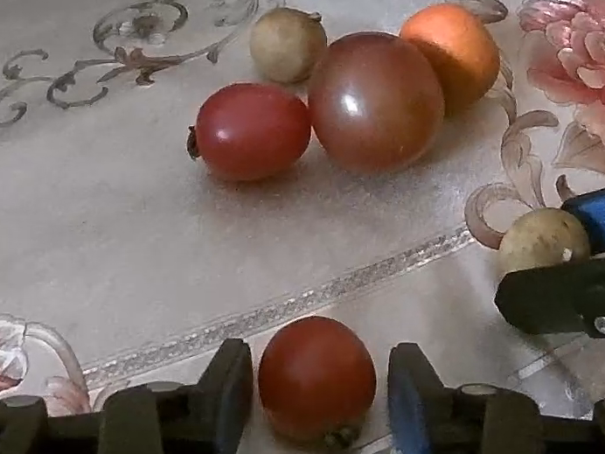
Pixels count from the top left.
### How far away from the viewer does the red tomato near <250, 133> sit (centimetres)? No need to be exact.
19 centimetres

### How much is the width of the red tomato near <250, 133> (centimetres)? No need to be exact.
4 centimetres

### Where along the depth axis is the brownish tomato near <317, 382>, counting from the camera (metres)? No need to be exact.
0.14 metres

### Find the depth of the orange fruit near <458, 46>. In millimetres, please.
197 millimetres

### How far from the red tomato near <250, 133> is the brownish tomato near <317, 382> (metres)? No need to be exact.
0.08 metres

